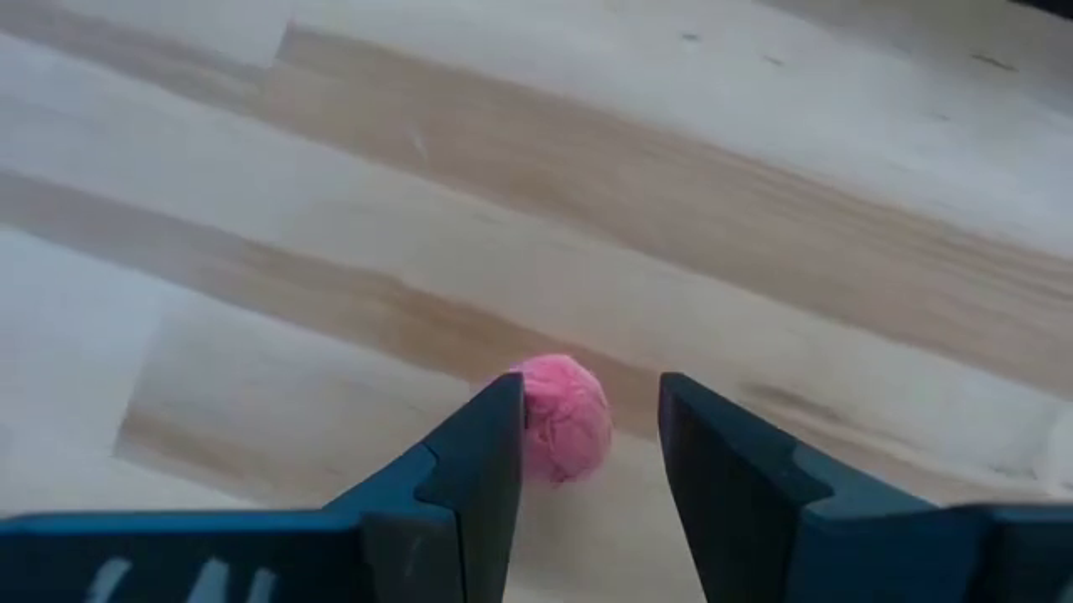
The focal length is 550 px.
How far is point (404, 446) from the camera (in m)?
0.132
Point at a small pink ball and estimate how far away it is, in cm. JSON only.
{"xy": [567, 411], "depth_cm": 12.3}
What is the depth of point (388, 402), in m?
0.131
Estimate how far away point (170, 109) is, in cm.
12.9
